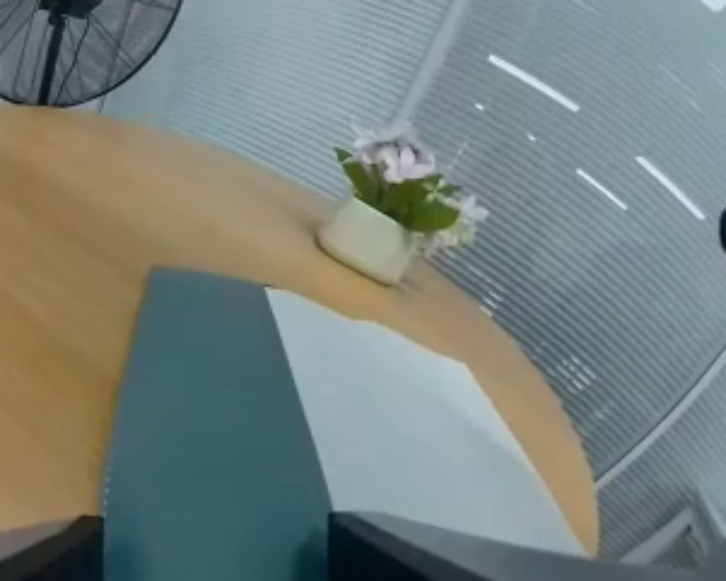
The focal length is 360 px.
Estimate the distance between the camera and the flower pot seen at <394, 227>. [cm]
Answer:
47 centimetres.
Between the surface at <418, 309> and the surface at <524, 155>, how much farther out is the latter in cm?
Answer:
47 centimetres.
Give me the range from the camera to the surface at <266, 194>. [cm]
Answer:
59 centimetres.
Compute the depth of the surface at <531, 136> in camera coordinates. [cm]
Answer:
95 centimetres.
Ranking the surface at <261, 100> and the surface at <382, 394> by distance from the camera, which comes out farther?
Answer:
The surface at <261, 100>.
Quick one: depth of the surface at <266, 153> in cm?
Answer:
107 centimetres.
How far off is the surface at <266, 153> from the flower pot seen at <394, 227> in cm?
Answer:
76 centimetres.
